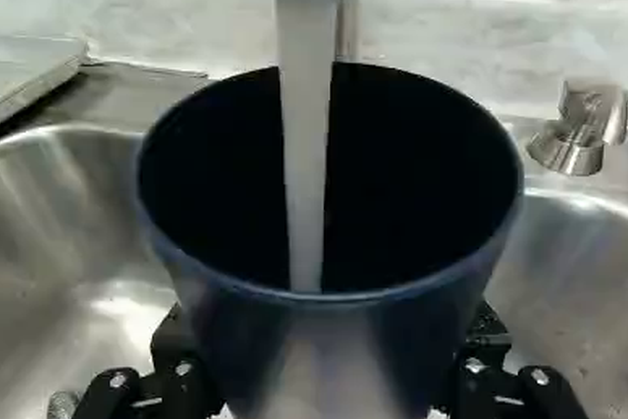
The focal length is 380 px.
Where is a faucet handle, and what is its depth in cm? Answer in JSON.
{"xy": [583, 128], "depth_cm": 25.6}
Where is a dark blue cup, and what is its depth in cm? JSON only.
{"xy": [319, 363], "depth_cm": 6.9}
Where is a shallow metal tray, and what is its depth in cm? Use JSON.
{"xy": [5, 71], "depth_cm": 36.1}
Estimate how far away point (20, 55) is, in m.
0.382
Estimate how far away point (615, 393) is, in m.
0.247
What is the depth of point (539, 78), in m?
0.324
